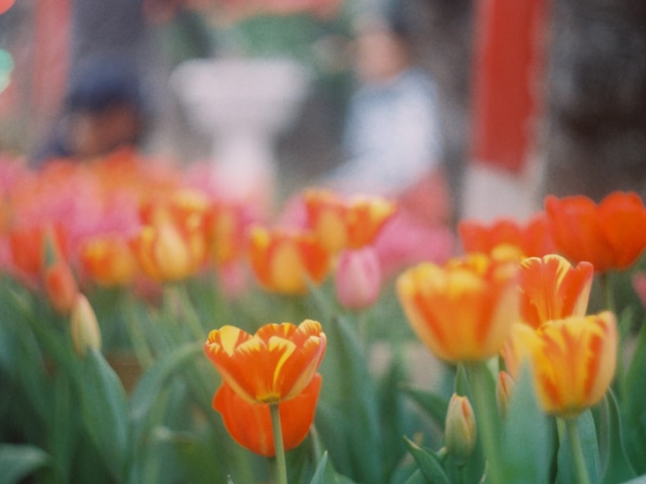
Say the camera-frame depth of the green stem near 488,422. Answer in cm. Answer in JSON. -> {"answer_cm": 68.6}
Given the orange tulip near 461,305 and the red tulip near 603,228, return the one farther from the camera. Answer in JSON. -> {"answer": "red tulip"}
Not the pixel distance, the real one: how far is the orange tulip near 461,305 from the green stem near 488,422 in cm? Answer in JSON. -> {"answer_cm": 8.1}
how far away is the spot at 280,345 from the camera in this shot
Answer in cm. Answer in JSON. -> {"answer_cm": 67.0}
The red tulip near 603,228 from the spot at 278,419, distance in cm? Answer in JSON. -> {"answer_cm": 23.3}
